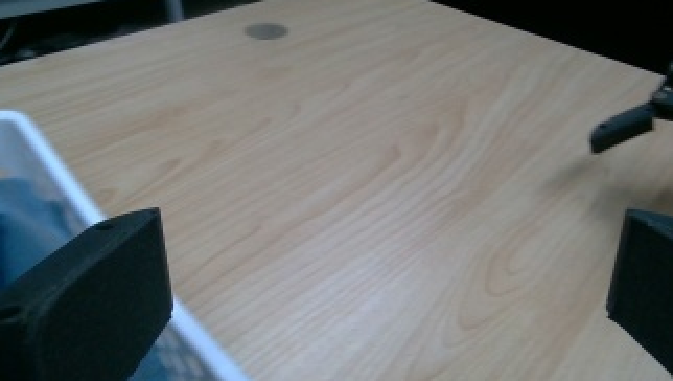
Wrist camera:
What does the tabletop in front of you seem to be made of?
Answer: Wood or wood-look laminate
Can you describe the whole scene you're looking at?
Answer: I'm looking across a mostly bare, light brown table with a visible grain and a round grey disc set near its far edge. A pale container with something blue inside is at the left, and a black object sticks in from the right. My own dark gripper fingers show at both sides of the view.
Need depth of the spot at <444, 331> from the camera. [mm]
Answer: approximately 227 millimetres
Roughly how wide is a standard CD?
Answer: A standard CD is 12 centimetres across.
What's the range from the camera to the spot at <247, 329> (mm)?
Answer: approximately 223 millimetres
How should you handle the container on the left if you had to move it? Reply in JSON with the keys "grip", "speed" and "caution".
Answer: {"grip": "hold the rim firmly without crushing it", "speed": "slow", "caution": "keep it level so the contents stay inside"}
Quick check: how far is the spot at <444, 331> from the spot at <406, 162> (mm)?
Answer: approximately 145 millimetres
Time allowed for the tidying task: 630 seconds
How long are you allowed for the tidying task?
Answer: I'm allowed 630 seconds for the tidying task.
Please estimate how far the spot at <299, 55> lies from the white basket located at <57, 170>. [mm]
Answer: approximately 325 millimetres
